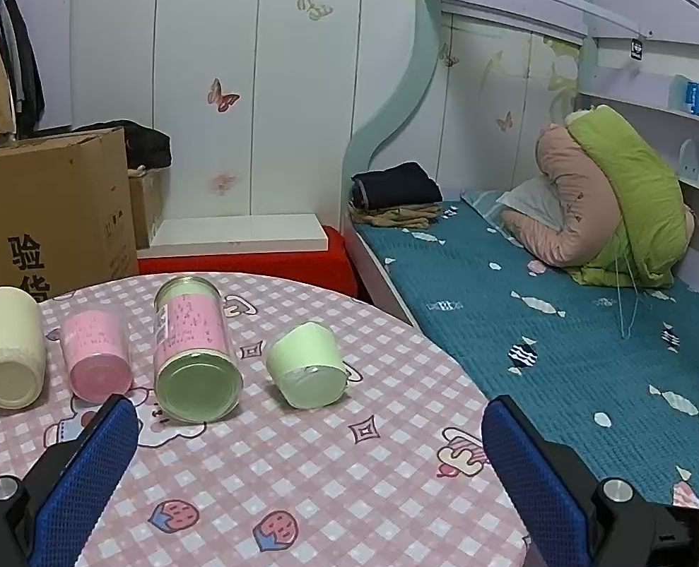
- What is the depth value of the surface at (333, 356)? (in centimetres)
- 33.9 centimetres
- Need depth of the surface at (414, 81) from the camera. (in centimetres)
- 163.6 centimetres
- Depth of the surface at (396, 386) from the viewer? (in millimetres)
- 380 millimetres
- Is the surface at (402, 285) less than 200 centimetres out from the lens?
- yes
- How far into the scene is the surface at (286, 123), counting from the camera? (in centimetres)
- 163.4 centimetres
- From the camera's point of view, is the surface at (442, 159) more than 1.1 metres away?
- yes
